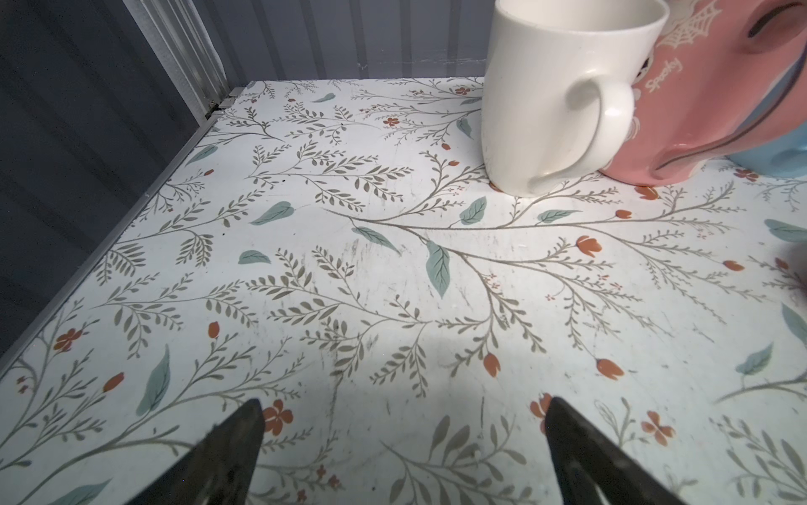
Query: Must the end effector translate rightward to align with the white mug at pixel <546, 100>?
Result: yes
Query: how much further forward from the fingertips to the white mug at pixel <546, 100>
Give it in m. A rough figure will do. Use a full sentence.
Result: Depth-wise, along the approach, the white mug at pixel <546, 100> lies in front of the fingers by 0.11 m.
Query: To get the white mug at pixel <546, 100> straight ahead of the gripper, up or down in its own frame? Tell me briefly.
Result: Shift up.
